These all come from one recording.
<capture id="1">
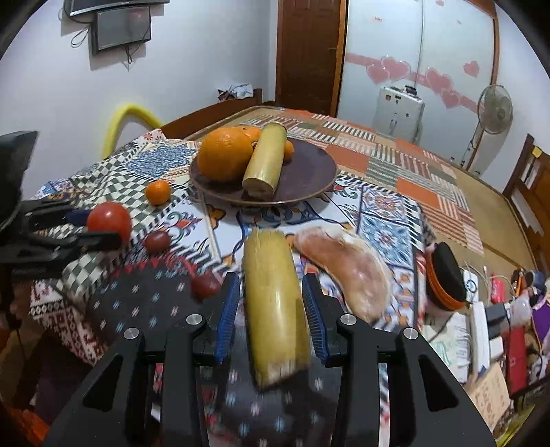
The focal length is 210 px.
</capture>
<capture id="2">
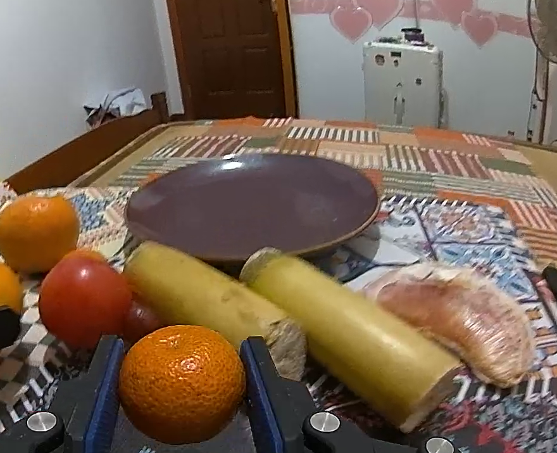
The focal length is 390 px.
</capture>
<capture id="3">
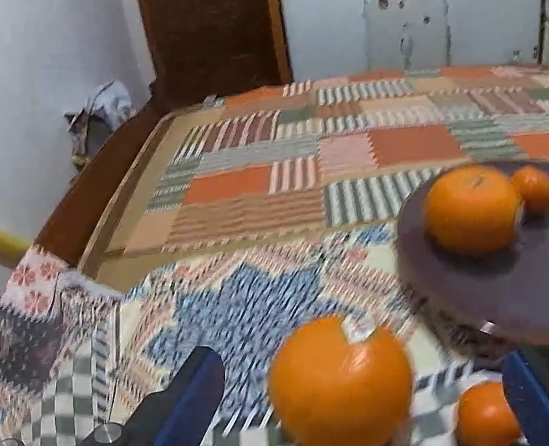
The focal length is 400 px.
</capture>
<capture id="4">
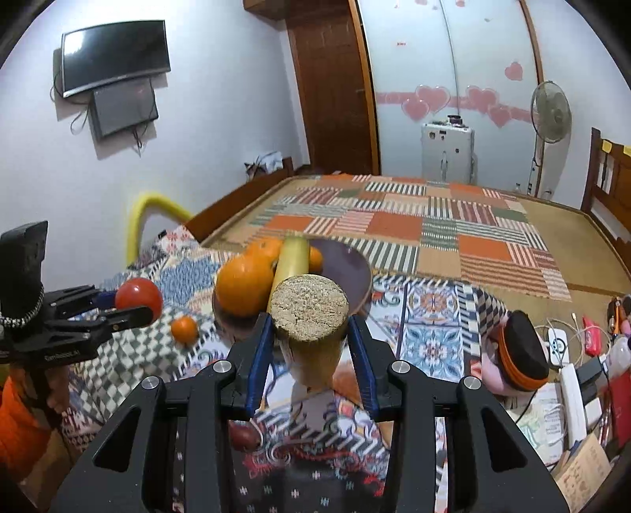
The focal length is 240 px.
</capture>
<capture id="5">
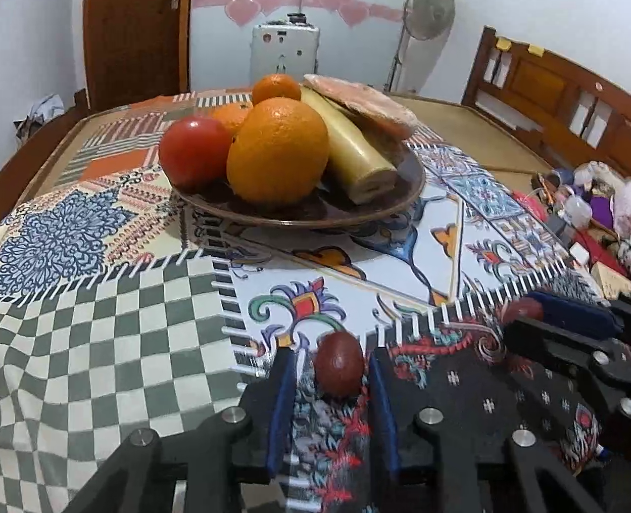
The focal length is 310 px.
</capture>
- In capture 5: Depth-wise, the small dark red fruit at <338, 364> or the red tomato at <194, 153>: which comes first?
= small dark red fruit
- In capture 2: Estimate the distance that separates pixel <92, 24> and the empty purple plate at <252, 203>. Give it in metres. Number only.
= 2.14
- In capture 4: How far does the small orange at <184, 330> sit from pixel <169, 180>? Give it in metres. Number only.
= 1.42
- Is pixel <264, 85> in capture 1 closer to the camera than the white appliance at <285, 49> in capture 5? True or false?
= false
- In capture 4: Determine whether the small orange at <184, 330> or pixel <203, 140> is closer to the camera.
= small orange at <184, 330>
